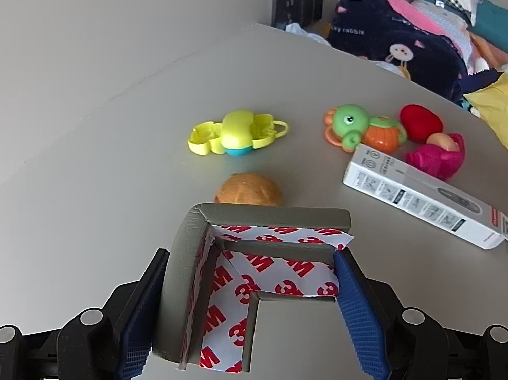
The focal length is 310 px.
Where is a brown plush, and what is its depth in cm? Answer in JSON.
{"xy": [248, 190], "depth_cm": 20.9}
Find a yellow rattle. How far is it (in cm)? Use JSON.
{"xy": [236, 131], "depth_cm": 23.9}
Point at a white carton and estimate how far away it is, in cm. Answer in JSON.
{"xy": [426, 202], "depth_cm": 21.6}
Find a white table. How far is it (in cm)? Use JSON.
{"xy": [76, 177], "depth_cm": 24.9}
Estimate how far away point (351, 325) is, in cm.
9.2
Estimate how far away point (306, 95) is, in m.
0.327
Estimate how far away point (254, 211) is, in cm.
10.4
